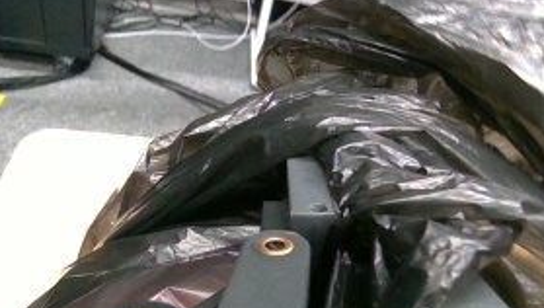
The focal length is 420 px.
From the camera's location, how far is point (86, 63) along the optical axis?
153.9 cm

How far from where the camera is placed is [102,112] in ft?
4.562

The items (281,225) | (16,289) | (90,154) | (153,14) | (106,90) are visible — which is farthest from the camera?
(153,14)

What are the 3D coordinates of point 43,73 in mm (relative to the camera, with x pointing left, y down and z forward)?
(764, -271, 1445)

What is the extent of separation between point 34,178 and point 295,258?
1.001 feet

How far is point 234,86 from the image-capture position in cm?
169.4

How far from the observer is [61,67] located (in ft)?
4.878

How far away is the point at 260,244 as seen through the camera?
0.242 ft

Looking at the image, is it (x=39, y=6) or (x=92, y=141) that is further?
(x=39, y=6)

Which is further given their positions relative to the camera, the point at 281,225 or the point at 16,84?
the point at 16,84

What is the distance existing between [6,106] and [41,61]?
0.227 metres

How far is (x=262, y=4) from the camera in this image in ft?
6.090

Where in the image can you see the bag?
[476, 121]

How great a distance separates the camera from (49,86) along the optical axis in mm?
1428

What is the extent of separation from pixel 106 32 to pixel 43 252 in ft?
5.591

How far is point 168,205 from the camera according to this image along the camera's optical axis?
117 millimetres

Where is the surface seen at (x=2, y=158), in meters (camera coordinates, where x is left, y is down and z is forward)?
(0.718, 0.013, 1.150)

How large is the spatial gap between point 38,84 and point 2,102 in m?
0.131
